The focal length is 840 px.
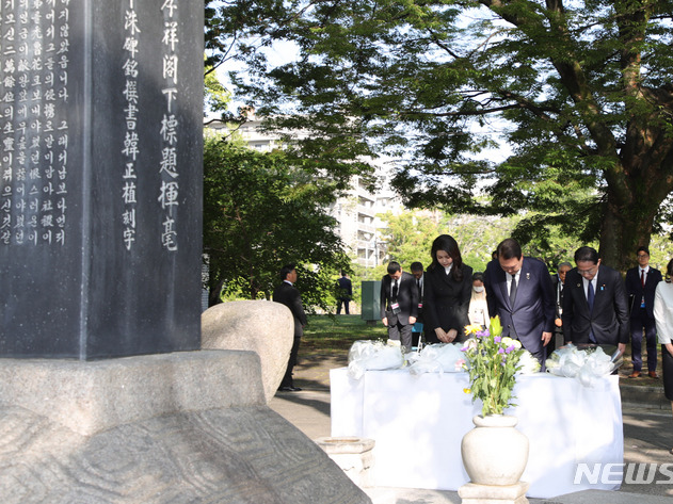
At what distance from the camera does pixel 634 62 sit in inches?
570

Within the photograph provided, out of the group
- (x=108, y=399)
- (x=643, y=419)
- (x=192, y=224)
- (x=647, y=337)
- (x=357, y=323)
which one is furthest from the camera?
(x=357, y=323)

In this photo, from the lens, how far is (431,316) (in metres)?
9.71

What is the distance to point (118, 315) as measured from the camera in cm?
427

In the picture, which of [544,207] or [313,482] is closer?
[313,482]

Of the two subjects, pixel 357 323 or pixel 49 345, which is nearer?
pixel 49 345

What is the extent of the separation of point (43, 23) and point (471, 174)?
43.8 feet

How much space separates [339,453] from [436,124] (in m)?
11.7

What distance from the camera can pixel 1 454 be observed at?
3676 mm

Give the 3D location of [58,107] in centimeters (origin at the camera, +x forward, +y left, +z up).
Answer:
(426, 141, 73)

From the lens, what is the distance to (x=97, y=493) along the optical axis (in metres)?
3.59

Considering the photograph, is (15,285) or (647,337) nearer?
(15,285)

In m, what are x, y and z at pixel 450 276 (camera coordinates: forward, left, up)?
(9.61, -1.31, -0.28)

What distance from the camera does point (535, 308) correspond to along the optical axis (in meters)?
7.87

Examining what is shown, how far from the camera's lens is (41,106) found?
430cm

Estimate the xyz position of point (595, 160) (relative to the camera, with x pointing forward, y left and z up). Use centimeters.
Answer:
(1325, -412, 146)

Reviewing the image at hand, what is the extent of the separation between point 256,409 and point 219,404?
0.28m

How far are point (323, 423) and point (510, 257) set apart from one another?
3.28m

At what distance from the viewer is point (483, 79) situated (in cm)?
1406

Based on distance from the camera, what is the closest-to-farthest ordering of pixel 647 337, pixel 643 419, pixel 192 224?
pixel 192 224, pixel 643 419, pixel 647 337

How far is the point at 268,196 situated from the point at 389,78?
5.16 meters

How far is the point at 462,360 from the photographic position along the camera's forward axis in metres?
6.19

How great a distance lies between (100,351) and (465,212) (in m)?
15.0
